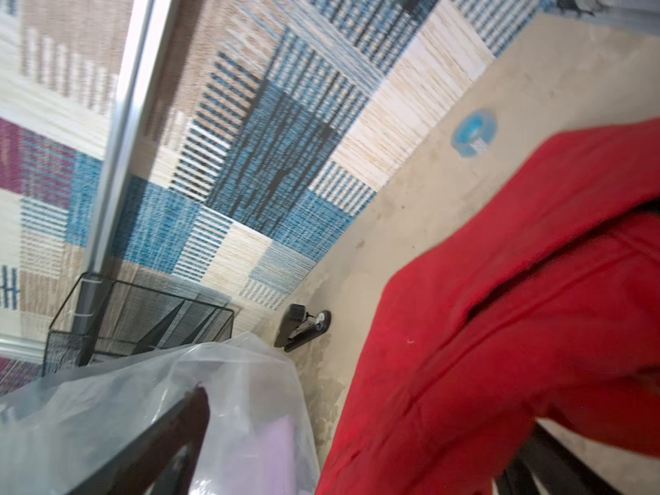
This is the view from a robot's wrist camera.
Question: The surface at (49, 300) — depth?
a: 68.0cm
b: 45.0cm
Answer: a

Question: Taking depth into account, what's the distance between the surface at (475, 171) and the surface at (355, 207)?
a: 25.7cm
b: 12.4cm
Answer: a

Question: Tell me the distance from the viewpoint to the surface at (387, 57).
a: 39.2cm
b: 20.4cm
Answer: a

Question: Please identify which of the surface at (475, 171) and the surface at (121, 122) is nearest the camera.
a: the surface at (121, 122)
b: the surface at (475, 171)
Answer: b

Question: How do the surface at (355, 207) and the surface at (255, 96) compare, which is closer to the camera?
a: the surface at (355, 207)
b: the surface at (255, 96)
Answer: b

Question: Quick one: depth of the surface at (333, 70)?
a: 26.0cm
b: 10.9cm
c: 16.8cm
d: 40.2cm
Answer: d

